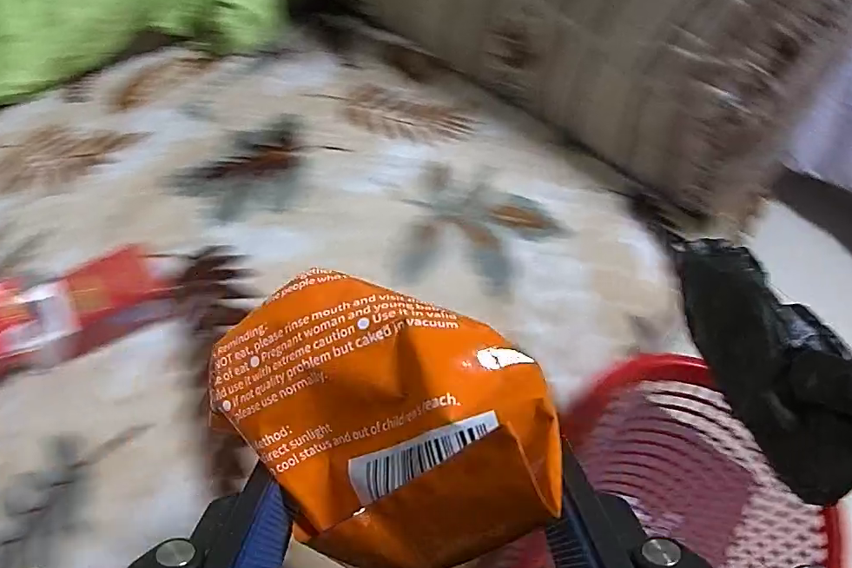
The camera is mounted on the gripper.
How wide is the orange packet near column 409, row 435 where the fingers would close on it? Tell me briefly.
Somewhere near 0.05 meters.
